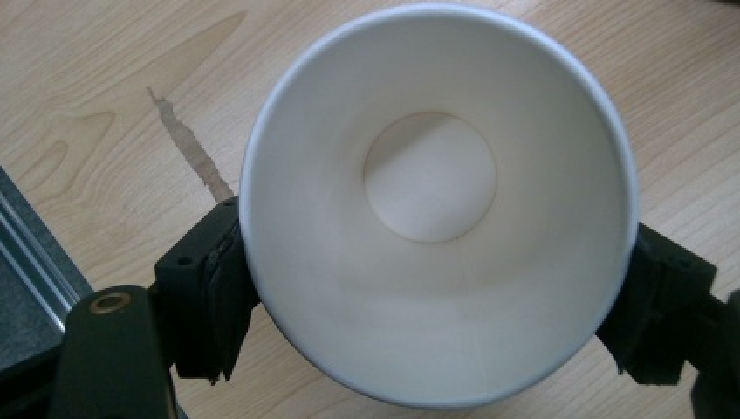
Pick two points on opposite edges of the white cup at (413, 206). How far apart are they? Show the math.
Physical size ≈ 7.8 cm
Edges: (239, 206), (636, 206)
Size in pixels = 636 − 239 = 397 px
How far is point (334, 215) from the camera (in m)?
0.11
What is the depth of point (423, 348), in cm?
8.8
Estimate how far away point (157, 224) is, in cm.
16.6
